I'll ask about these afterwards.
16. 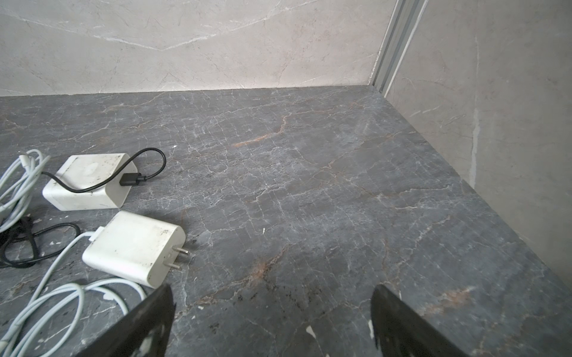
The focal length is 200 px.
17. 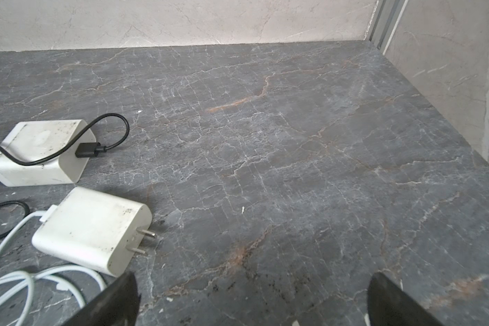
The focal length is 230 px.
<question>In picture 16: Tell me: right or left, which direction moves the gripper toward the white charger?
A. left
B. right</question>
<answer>A.</answer>
